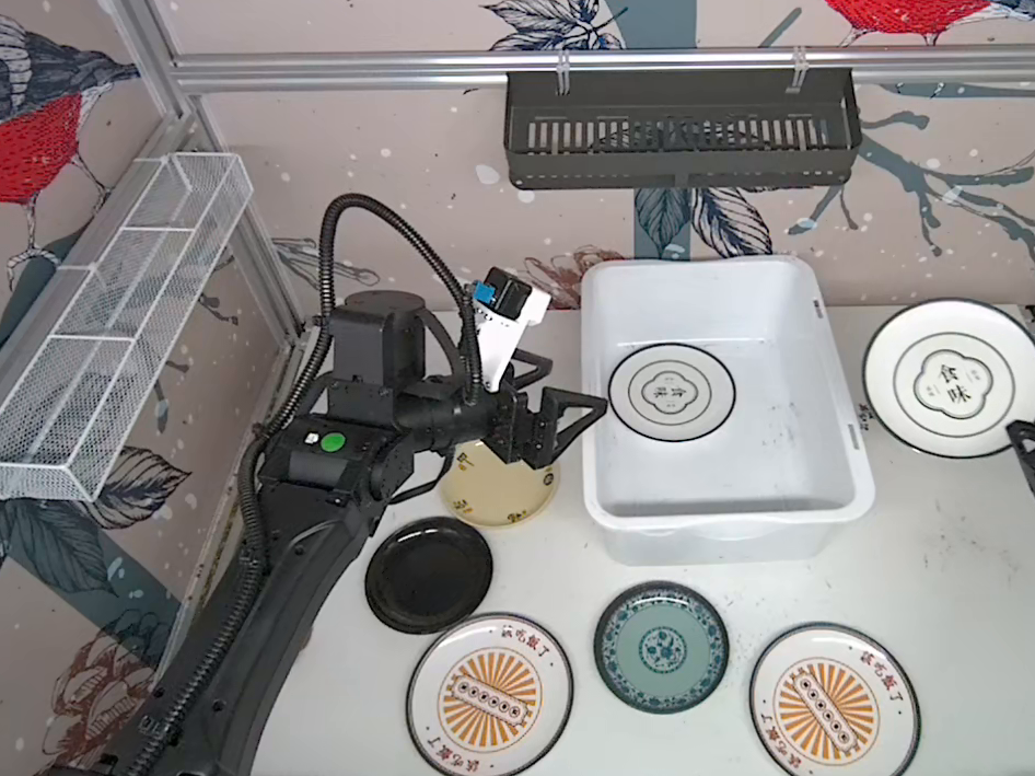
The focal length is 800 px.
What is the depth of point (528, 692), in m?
0.87
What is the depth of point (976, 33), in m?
0.94
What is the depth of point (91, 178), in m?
0.85
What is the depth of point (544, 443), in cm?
64.2
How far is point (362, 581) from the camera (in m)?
0.94
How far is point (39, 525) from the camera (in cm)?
77.1
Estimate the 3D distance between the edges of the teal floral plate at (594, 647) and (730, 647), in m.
0.15
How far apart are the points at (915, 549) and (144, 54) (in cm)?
108.0
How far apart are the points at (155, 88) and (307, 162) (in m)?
0.19
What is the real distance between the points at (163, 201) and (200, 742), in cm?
70.9
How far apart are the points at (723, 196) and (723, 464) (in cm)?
37.9
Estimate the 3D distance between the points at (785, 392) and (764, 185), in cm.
29.3
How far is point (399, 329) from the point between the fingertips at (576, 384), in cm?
20.0
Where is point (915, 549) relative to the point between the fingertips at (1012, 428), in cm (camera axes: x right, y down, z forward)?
-3.0, 15.9, 18.7
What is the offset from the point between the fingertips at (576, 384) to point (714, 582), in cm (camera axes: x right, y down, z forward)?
15.0, 23.4, 21.2
